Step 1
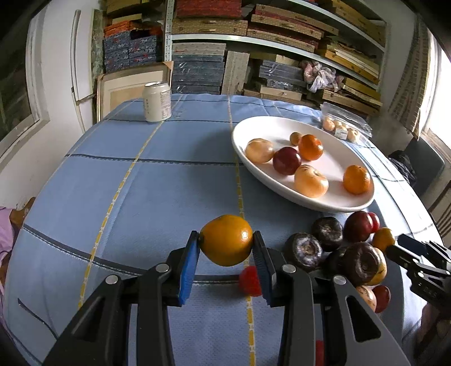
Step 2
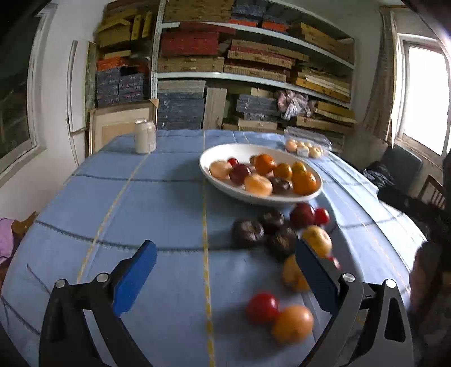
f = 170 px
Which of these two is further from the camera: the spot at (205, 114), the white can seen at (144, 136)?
the spot at (205, 114)
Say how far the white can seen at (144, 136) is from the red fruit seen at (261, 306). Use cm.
46.5 centimeters
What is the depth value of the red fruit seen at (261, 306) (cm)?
12.7 centimeters
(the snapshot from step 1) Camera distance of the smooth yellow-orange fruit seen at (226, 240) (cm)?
10.8 centimeters
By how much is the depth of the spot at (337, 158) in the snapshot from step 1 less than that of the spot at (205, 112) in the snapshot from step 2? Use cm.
105.1 centimeters
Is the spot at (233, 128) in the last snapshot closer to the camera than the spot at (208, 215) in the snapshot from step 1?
no
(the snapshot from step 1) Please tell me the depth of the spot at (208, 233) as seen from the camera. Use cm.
11.3 centimeters
